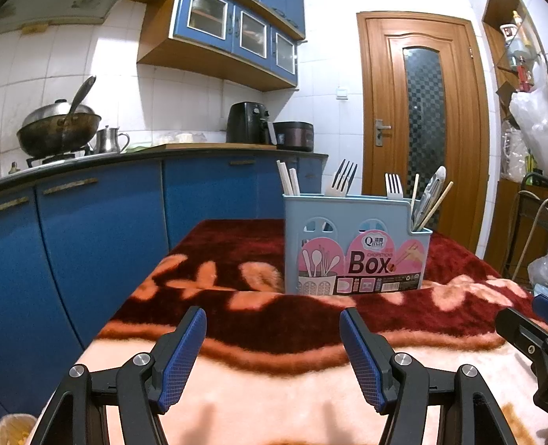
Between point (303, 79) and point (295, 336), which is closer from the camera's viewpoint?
point (295, 336)

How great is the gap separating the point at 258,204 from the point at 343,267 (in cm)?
85.5

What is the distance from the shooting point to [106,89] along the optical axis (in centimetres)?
79.7

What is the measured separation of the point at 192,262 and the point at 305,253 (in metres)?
0.17

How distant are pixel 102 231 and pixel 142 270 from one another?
177mm

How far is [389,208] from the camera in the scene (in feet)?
0.81

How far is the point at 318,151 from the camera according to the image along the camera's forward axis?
1.67 m

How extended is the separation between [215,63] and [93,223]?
3.549 feet

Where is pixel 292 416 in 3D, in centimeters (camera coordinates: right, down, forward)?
(1.1, 12.0, 11.6)

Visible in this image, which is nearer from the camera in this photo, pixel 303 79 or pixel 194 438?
pixel 194 438

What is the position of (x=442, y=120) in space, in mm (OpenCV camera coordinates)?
(1046, -676, 1165)

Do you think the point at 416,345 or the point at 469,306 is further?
the point at 469,306

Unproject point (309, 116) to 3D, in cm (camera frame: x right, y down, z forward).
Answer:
(25.2, -77.2, 163.2)

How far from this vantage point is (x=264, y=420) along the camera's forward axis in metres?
0.11

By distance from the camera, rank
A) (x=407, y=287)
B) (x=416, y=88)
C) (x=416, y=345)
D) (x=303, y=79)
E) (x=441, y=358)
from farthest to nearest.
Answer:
(x=303, y=79) → (x=416, y=88) → (x=407, y=287) → (x=416, y=345) → (x=441, y=358)

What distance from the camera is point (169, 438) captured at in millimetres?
92

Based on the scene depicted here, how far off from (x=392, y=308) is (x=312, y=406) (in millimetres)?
146

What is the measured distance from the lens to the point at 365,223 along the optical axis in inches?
9.85

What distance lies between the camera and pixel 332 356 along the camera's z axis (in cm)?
16.8

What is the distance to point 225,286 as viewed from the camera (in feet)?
1.01

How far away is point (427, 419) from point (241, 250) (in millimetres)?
344

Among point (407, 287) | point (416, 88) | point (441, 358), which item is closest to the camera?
point (441, 358)

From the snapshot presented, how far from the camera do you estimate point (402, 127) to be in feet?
4.33
